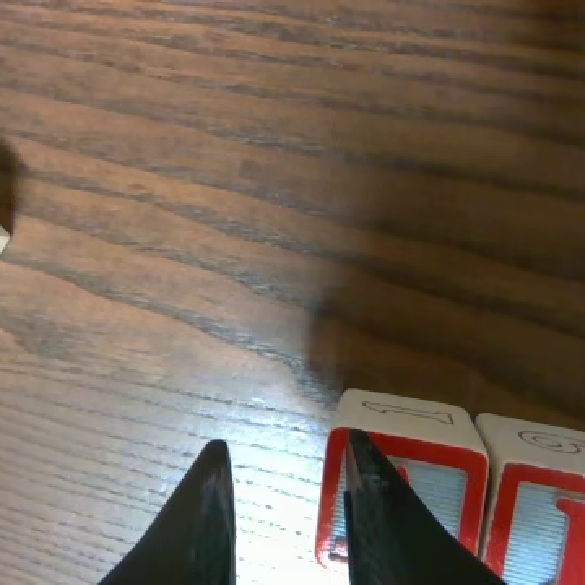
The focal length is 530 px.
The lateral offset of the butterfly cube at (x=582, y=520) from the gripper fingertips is 5cm to the right.
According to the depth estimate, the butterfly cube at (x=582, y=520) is 9cm from the camera.
